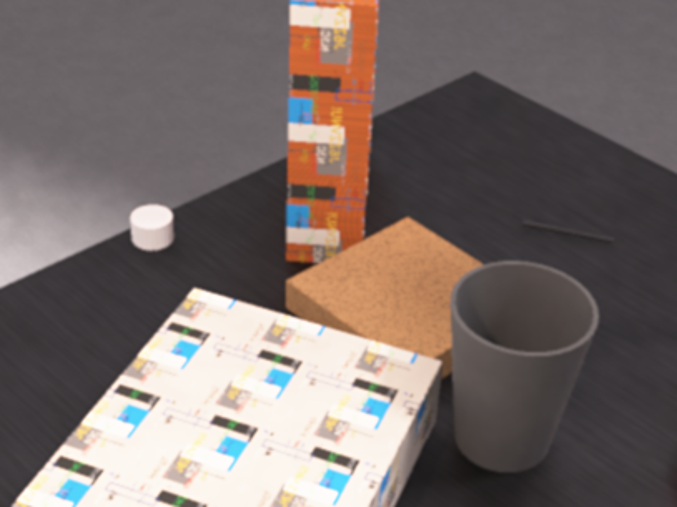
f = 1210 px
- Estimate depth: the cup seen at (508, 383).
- About 0.698 m.
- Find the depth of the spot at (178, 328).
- About 0.773 m.
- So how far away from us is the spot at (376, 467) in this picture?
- About 0.683 m.
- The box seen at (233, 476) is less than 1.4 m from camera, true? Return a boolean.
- True
